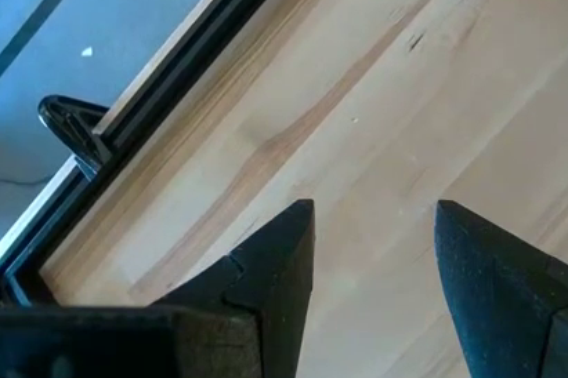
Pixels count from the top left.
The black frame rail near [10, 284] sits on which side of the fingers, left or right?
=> left
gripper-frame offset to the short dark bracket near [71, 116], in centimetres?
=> 20.8 centimeters left, then 3.7 centimeters down, then 21.5 centimeters forward
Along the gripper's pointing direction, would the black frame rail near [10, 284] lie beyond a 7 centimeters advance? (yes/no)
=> yes
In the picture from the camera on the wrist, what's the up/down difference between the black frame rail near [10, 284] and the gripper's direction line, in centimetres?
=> 15.6 centimeters down
